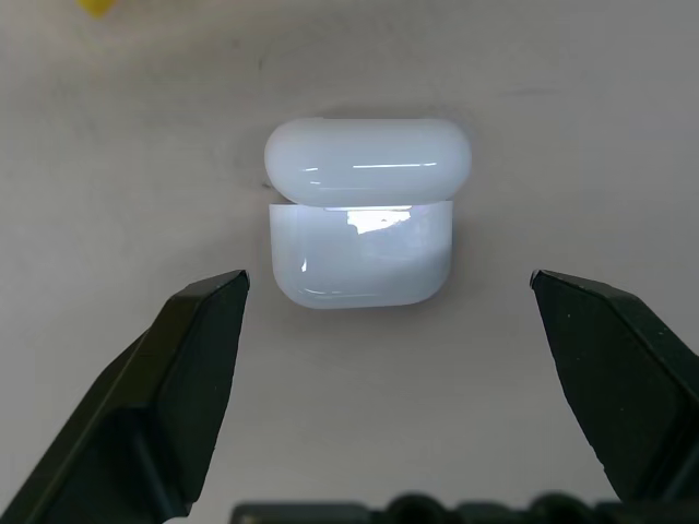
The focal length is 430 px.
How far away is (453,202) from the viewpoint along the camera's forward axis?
0.12 metres

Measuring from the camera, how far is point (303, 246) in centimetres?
11.1

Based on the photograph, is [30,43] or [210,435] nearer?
[210,435]

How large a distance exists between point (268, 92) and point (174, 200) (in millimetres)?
39

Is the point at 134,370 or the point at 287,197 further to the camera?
the point at 287,197

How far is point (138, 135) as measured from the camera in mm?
115

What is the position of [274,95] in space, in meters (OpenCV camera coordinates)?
(-0.020, -0.046, 0.116)

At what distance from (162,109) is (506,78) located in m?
0.10

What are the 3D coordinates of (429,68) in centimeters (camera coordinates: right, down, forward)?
(2.2, -5.5, 11.9)

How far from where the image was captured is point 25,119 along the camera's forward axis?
0.363 ft

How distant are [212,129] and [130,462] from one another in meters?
0.09

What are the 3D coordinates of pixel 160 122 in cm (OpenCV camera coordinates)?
(-5.1, -3.8, 11.5)

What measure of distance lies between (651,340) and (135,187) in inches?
4.80

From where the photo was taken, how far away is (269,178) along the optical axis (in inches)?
4.70

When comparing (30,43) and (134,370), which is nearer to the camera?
(134,370)

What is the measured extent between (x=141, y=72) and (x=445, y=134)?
8.1cm

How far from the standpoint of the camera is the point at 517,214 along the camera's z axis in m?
0.12

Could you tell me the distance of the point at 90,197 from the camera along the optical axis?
0.382 feet

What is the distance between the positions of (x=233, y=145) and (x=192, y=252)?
0.03m

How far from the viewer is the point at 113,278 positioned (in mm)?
120

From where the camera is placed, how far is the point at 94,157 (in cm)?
11.5
